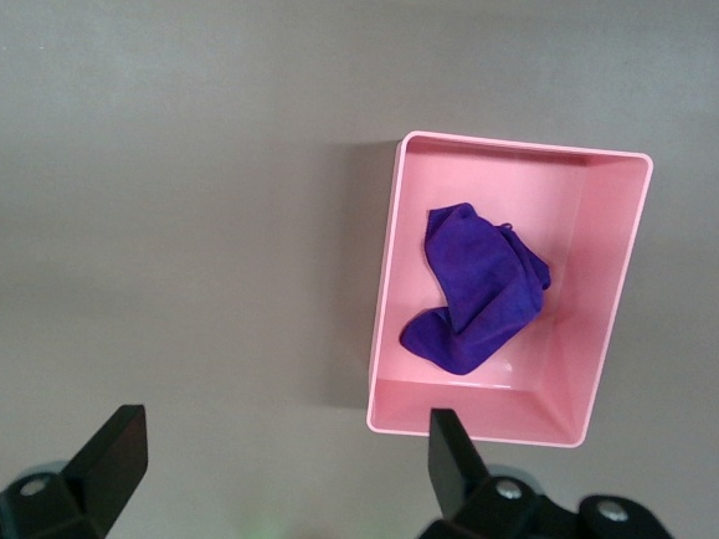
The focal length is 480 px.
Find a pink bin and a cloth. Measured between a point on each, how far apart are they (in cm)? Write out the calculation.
Pink bin: pixel (571, 200), depth ~ 56.4 cm
Cloth: pixel (493, 281), depth ~ 55.0 cm
Gap across the image ~ 13.6 cm
Depth gap = 56.4 - 55.0 = 1.4 cm
Distance = sqrt(gap across the image**2 + depth gap**2) = sqrt(13.6**2 + 1.4**2) = 13.7 cm
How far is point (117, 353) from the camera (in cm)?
61.8
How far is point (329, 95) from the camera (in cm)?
53.8
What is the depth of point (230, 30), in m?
0.522
